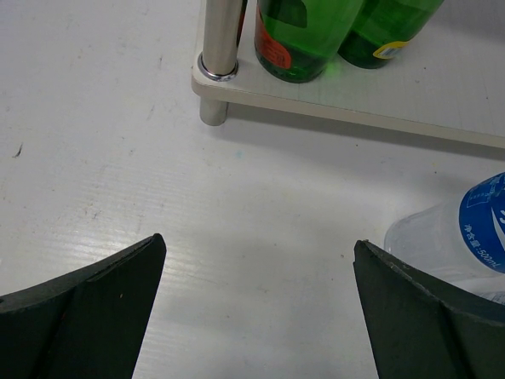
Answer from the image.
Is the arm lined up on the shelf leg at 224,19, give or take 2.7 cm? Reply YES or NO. NO
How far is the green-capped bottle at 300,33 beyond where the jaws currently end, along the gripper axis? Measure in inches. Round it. Approx. 6 in.
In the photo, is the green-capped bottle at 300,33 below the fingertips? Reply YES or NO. NO.
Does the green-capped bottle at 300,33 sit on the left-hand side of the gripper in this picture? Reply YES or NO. NO
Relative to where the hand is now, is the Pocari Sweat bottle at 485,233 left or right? Hmm, right.
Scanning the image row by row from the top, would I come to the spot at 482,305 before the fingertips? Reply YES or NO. NO.
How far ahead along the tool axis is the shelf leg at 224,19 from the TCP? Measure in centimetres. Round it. 14 cm or so.
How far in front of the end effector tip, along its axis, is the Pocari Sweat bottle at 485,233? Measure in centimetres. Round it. Roughly 4 cm.
